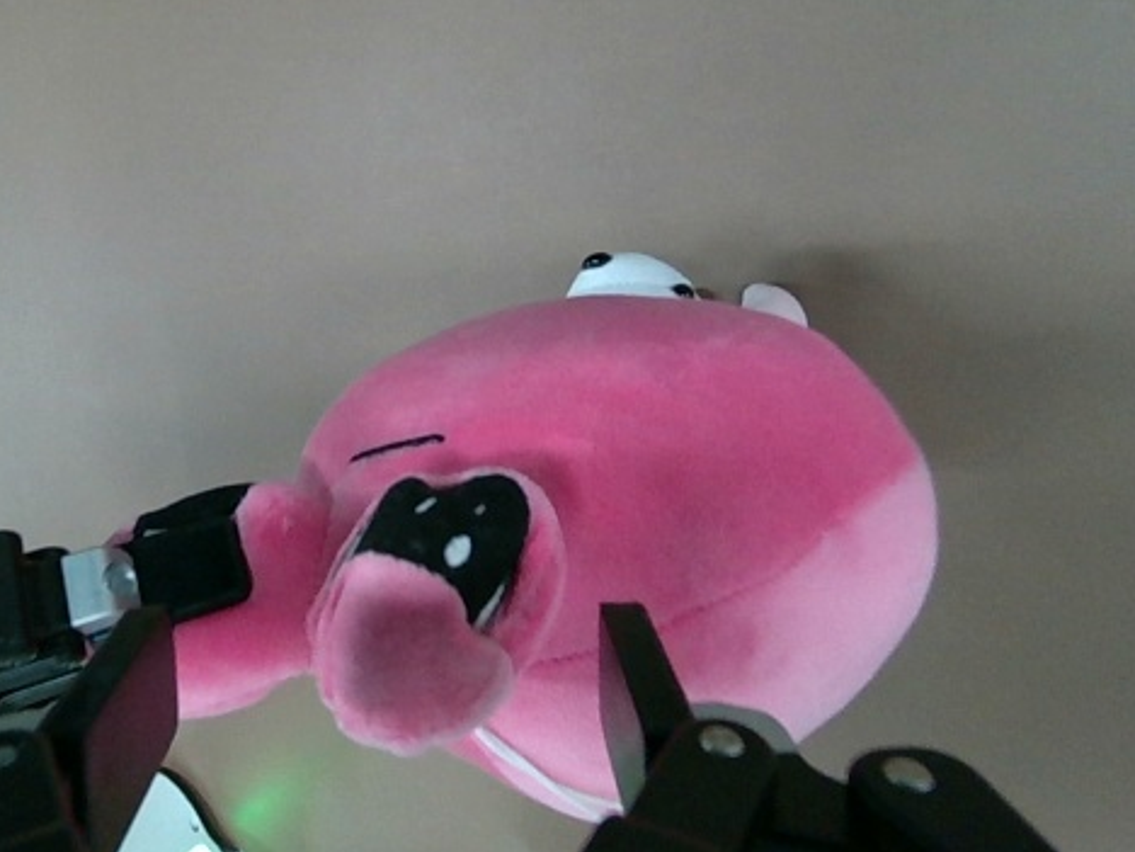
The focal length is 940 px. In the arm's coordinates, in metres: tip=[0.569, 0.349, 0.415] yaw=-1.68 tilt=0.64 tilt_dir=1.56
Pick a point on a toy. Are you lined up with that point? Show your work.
Toy: pixel (631, 438)
Going straight down, the gripper lands at: (445, 596)
Gap right in the picture: about 0.014 m
Gap up in the picture: about 0.021 m
Picture right, in the arm's axes = (cos(yaw), sin(yaw)) = (cos(-1.68), sin(-1.68)) = (-0.109, -0.994)
Picture up, in the arm's axes = (-sin(yaw), cos(yaw)) = (0.994, -0.109)
Move = gap right * picture right + gap up * picture up = 0.014 * (-0.109, -0.994) + 0.021 * (0.994, -0.109) = (0.019, -0.016) m
New position = tip + move = (0.569, 0.349) + (0.019, -0.016) = (0.588, 0.333) m
Length of the move = sqrt(0.019^2 + (-0.016)^2) = 0.025 m
Lined up (within 0.02 m)? 0.025 >= 0.02, so no
